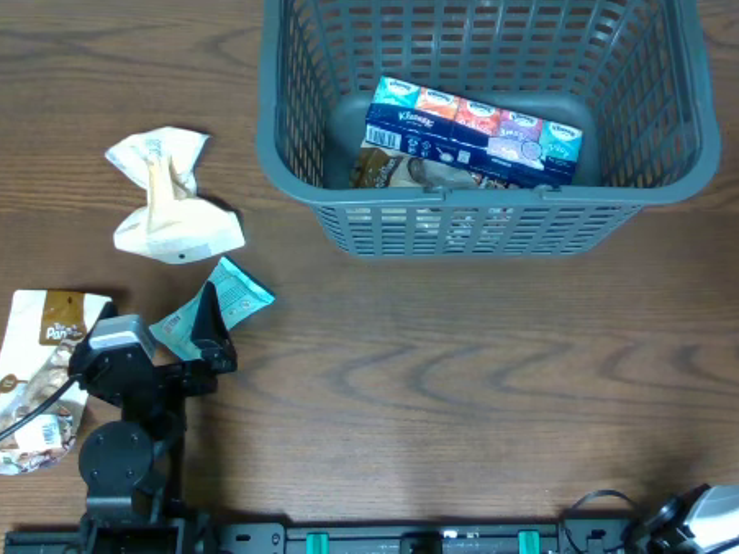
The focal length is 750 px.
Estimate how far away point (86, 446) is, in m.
0.582
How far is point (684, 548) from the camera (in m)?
0.689
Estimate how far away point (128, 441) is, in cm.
58.5
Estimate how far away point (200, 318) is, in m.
0.703
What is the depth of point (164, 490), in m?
0.643
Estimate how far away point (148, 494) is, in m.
0.607
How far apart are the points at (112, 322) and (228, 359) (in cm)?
13.3
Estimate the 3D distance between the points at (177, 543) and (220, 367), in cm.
16.7
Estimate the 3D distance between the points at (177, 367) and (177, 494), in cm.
11.0
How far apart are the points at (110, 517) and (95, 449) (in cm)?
5.8
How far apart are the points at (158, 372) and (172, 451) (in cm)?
7.1
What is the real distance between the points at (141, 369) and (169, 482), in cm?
10.7
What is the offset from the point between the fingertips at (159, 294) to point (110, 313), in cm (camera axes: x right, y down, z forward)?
-4.6, 1.9, -0.8
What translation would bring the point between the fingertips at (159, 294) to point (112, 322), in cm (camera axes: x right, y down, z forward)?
-4.7, 2.8, -0.1
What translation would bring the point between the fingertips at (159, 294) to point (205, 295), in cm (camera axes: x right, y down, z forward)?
5.2, 0.1, -2.1
